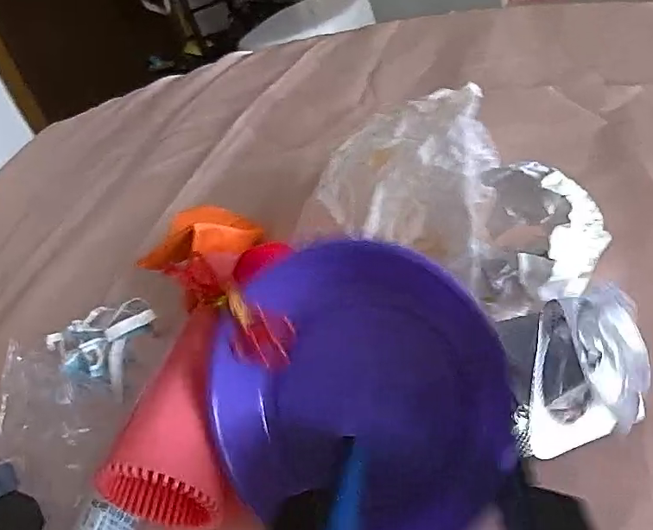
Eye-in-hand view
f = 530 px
point (213, 99) depth (from camera) ... 39.3 centimetres.
viewer distance to point (472, 401) ... 10.9 centimetres.
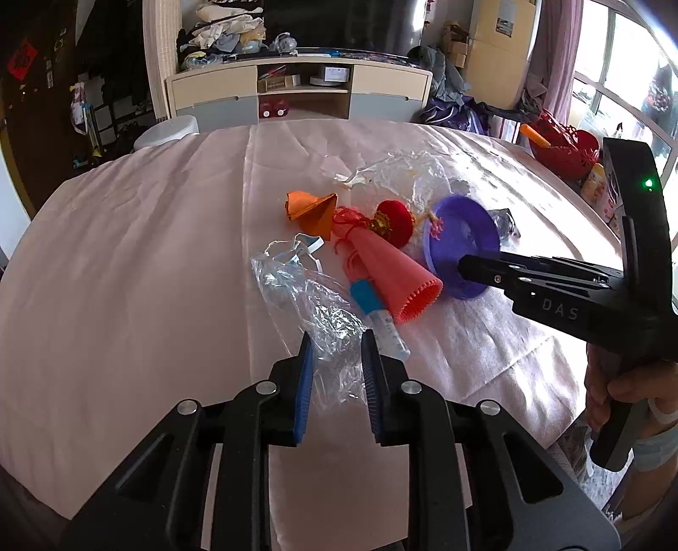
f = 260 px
point (362, 90) depth (from camera) ... 117.3 centimetres.
viewer distance to point (329, 417) ... 11.9 centimetres.
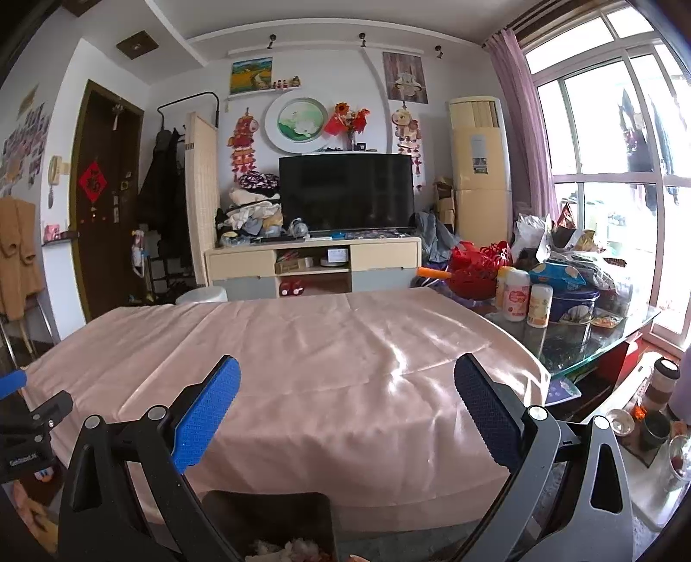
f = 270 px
point (461, 445) depth (from camera) ... 26.2 centimetres.
viewer distance to point (432, 133) ... 206.6 centimetres.
